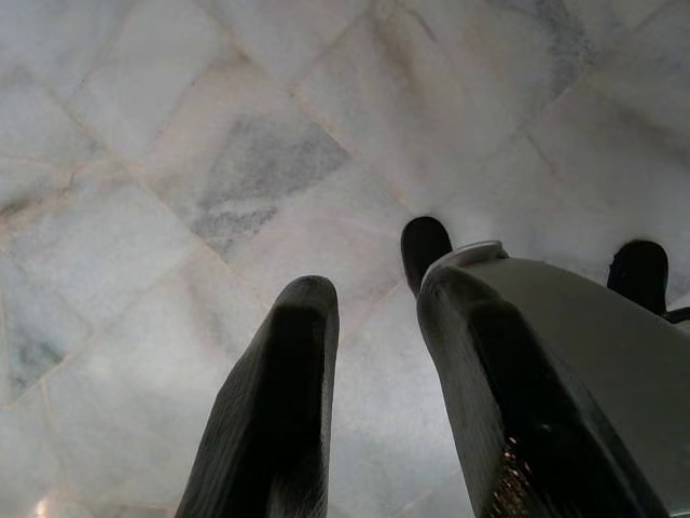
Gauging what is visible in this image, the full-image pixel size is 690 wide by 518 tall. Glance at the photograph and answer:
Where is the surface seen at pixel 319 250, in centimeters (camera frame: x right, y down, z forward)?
(-4.4, -1.0, 66.2)

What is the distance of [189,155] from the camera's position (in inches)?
26.56

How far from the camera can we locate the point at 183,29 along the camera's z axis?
0.663 metres

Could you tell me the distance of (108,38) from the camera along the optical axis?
68.0 centimetres

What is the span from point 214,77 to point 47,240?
0.382 metres

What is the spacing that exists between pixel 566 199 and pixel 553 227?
0.143 feet

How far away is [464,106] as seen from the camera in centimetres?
62.8

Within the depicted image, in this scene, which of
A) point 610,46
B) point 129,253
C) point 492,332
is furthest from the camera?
point 129,253

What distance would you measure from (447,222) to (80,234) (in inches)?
22.97

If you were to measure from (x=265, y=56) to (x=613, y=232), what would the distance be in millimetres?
569

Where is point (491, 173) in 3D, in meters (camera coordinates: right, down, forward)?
(0.206, -0.121, 0.631)

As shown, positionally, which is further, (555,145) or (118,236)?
(118,236)

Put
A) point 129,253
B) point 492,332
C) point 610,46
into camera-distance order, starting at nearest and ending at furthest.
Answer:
point 492,332 < point 610,46 < point 129,253

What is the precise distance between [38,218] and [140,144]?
0.217 metres

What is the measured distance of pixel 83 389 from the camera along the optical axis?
0.720 metres

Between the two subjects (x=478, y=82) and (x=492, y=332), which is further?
(x=478, y=82)

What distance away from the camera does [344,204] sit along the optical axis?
65.4 cm

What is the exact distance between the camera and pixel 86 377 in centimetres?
71.8

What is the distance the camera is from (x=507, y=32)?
61.6 centimetres

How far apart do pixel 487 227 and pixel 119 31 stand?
2.101 feet

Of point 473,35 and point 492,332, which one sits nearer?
point 492,332

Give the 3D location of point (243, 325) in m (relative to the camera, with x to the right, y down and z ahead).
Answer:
(-0.165, 0.106, 0.682)

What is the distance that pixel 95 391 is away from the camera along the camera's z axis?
718 mm
